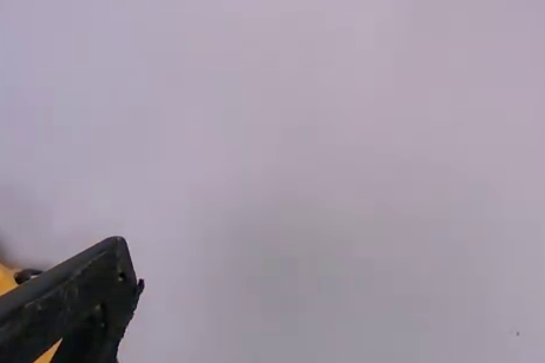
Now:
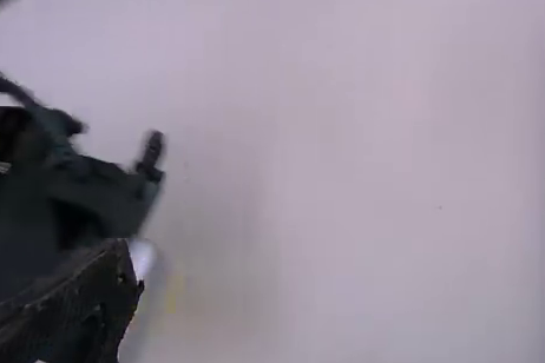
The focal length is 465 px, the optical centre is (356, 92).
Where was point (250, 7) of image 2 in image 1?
out of view
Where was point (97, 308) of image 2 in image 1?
on the gripper
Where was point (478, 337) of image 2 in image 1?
out of view
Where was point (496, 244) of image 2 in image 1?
out of view
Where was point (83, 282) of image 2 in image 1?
on the gripper
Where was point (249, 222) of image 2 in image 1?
[291, 315]
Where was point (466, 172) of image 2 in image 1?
out of view
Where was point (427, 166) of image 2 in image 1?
[519, 282]
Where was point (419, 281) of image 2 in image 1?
out of view
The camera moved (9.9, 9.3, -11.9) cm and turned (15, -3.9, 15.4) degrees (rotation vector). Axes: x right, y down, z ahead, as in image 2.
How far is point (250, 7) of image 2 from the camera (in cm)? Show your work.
Match in image 1: out of view, so can't triangulate
Estimated depth: about 43.6 cm
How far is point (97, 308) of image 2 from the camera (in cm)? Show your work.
Match in image 1: it moves with the camera, so can't triangulate
Estimated depth: about 8.2 cm
